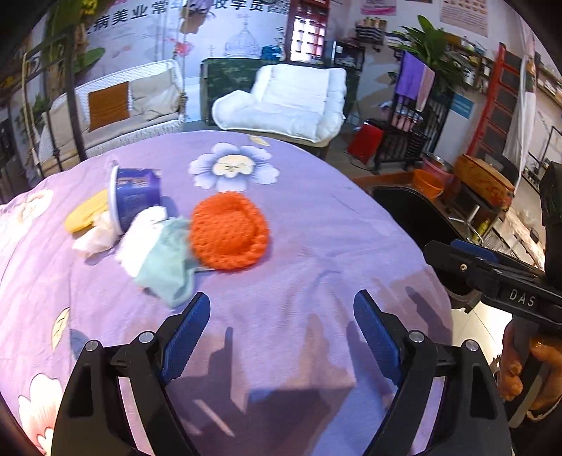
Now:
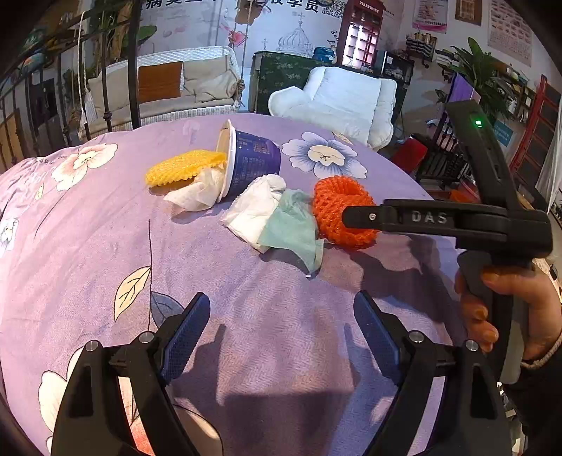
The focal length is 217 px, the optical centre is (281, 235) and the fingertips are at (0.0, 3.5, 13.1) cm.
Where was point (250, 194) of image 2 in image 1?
[132, 232]
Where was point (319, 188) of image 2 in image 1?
[196, 212]
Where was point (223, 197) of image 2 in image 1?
[120, 235]
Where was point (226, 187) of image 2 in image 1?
[115, 227]
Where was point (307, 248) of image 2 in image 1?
[175, 280]
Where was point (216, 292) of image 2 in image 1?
[110, 328]
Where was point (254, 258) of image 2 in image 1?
[138, 293]
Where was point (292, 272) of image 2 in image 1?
[160, 307]
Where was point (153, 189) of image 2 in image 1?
[74, 234]
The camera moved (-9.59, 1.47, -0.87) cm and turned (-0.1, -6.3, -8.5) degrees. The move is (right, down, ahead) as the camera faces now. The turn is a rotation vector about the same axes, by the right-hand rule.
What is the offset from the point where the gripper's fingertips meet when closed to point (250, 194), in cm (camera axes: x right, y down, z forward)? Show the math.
In image 1: (132, 232)
Lens distortion: too large to triangulate
Estimated depth ≈ 20.3 cm
Right of the camera = (x − centre x) × depth ÷ focal length = (250 − 281) × 20.3 ÷ 217 = -2.9 cm
Down from the camera = (y − centre y) × depth ÷ focal length = (194 − 235) × 20.3 ÷ 217 = -3.8 cm
Offset = (right, down, depth) − fingertips = (-2.9, -3.8, 20.3) − (0.0, 3.5, 13.1) = (-2.9, -7.3, 7.2) cm
Between the fingers? no
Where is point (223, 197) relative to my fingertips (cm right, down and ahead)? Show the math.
In image 1: (120, 235)
Lens distortion: too large to triangulate
Estimated depth ≈ 21.3 cm
Right of the camera ≈ -6.0 cm
Down from the camera ≈ -3.9 cm
Offset = (right, down, depth) − fingertips = (-6.0, -3.9, 21.3) − (0.0, 3.5, 13.1) = (-6.0, -7.4, 8.2) cm
Between the fingers? no
